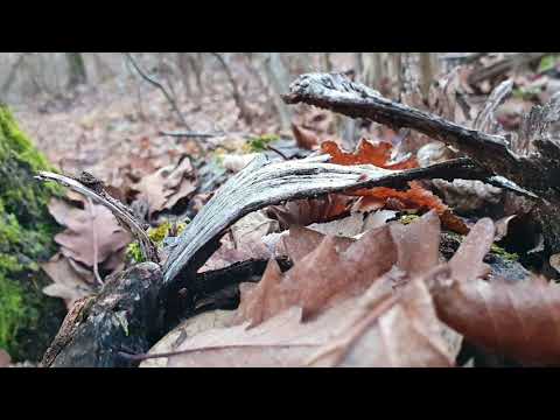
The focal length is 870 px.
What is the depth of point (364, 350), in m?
0.362
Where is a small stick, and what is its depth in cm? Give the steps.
Location: (110, 205)
Edge pixels: (40, 172), (159, 258)
Span in the image = √((159 − 40)² + (258 − 172)²) = 147 px
Real span ≈ 8.4 cm
Depth = focal length × real span / span in the image = 870 × 8.4 / 147 = 49.7 cm
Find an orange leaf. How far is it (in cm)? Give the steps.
Location: (414, 202)
Edge pixels: (352, 193), (468, 229)
Span in the image = √((468 − 352)² + (229 − 193)²) = 121 px
Real span ≈ 7.7 cm
Depth = focal length × real span / span in the image = 870 × 7.7 / 121 = 55.4 cm
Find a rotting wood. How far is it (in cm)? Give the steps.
Location: (287, 188)
Edge pixels: (170, 251), (471, 162)
Span in the image = √((471 − 170)² + (251 − 162)²) = 314 px
Real span ≈ 17.4 cm
Depth = focal length × real span / span in the image = 870 × 17.4 / 314 = 48.2 cm
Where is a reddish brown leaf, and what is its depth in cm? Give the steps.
Location: (331, 336)
Edge pixels: (170, 357), (439, 324)
Span in the image = √((439 − 170)² + (357 − 324)²) = 271 px
Real span ≈ 11.5 cm
Depth = focal length × real span / span in the image = 870 × 11.5 / 271 = 36.9 cm
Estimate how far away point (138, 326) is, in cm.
45.0
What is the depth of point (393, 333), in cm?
35.9
